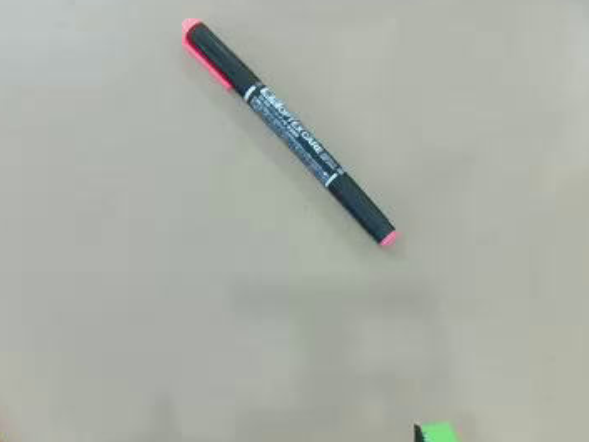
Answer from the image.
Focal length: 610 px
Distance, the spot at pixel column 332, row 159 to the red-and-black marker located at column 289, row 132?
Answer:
2.2 cm
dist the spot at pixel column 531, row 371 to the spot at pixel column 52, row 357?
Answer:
21.0 cm
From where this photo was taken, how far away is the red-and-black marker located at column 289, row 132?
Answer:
25.6 cm
